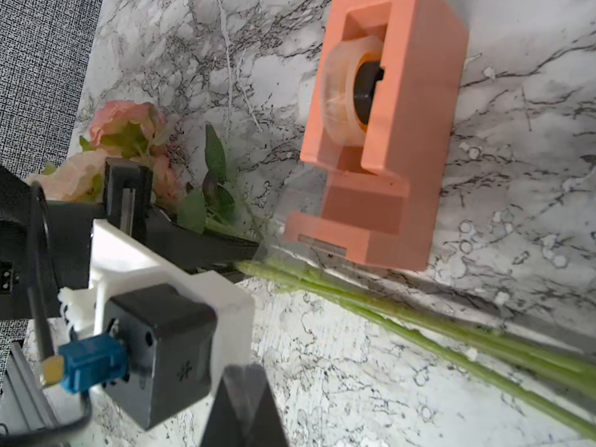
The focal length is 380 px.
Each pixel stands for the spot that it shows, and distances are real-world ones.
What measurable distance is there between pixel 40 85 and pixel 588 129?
725 millimetres

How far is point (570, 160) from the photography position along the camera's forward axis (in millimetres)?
170

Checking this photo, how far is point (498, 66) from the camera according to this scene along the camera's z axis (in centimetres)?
18.9

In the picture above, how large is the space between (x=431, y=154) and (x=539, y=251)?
55 mm

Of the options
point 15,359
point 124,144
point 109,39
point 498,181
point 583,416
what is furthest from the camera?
point 15,359

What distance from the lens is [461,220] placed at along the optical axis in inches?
7.63

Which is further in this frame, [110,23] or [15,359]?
[15,359]

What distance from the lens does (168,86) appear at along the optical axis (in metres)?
0.39

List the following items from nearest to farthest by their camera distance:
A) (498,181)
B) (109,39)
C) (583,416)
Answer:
(583,416) → (498,181) → (109,39)

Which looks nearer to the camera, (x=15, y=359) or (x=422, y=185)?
(x=422, y=185)

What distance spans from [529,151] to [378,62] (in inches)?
2.94

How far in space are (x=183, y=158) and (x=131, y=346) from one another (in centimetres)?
27.3

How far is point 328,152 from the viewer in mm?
180

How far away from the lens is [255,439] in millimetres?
74

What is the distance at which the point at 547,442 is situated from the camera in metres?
0.17

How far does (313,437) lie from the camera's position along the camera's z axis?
9.04 inches

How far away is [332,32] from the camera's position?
17.9 cm

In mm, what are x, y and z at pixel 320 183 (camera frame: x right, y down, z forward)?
(12, -25, 248)

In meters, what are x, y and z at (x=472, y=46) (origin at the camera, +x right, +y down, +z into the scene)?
(0.086, -0.084, 0.198)

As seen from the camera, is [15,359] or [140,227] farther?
[15,359]

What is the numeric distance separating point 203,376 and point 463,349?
0.402 ft

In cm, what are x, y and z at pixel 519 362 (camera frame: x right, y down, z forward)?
(8.6, 5.0, 17.5)

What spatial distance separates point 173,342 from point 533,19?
200 millimetres
